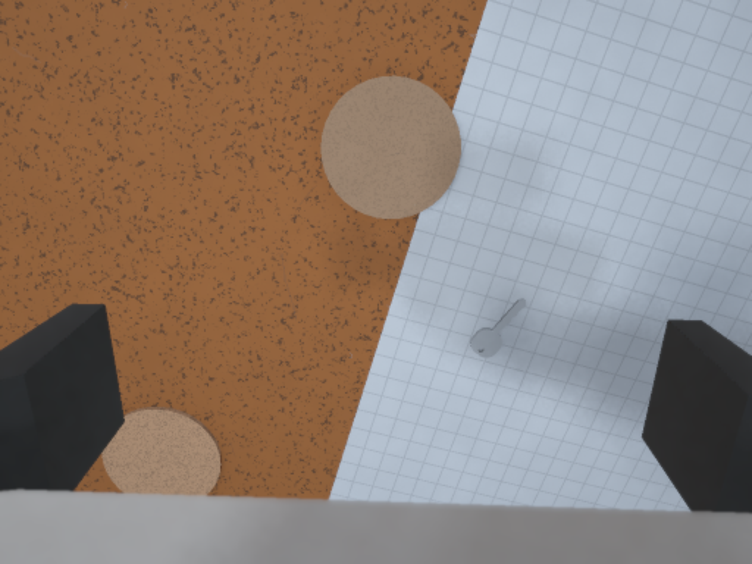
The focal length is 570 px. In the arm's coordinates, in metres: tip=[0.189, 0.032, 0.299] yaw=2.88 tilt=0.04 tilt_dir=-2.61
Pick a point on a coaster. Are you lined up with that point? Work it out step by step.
Coaster: at (391, 147)
Spot straight below the gripper: (376, 160)
Gap right in the picture ≈ 0.009 m
Gap up in the picture ≈ 0.008 m
Picture right, in the arm's axes = (cos(yaw), sin(yaw)) = (cos(2.88), sin(2.88)) = (-0.966, 0.259)
Picture up, in the arm's axes = (-sin(yaw), cos(yaw)) = (-0.259, -0.966)
Move = gap right × picture right + gap up × picture up = 0.009 × (-0.966, 0.259) + 0.008 × (-0.259, -0.966) = (-0.011, -0.005) m
Target = tip + move = (0.189, 0.032) + (-0.011, -0.005) = (0.178, 0.027) m
Distance to move = √((-0.011)² + (-0.005)²) = 0.012 m
Lined up (within 0.02 m)? 0.012 < 0.02, so yes
